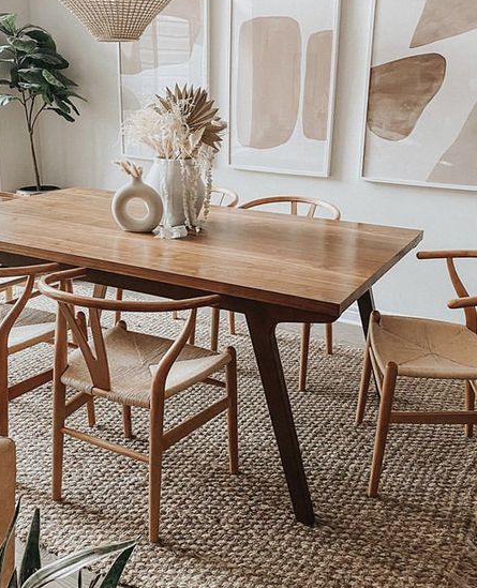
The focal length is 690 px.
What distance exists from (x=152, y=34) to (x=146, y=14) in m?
1.78

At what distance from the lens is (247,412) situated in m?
2.80

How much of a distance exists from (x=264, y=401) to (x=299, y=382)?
23 centimetres

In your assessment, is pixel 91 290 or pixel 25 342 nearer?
pixel 25 342

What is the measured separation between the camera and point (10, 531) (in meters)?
1.19

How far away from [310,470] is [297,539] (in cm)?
38

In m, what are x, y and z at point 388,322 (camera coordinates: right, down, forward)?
(0.55, 0.11, 2.55)

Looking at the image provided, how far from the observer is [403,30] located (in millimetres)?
3340

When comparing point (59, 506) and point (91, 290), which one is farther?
point (91, 290)

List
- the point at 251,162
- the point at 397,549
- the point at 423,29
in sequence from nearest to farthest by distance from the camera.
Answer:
the point at 397,549
the point at 423,29
the point at 251,162

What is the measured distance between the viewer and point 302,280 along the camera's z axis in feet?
6.82

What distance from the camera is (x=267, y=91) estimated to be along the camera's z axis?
373cm

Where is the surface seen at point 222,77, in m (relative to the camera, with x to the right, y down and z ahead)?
(-0.09, -1.21, 3.87)

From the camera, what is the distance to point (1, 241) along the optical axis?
2420mm

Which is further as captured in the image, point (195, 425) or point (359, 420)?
point (359, 420)

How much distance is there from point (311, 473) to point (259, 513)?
0.97 feet

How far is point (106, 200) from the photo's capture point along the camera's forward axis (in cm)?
317

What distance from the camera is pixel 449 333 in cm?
250

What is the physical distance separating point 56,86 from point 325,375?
2264mm

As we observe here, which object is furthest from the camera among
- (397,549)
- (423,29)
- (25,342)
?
(423,29)

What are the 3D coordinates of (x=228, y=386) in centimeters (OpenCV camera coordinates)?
(-3, 30, 225)

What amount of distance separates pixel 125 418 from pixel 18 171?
252 centimetres

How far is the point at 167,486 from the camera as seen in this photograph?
229 cm
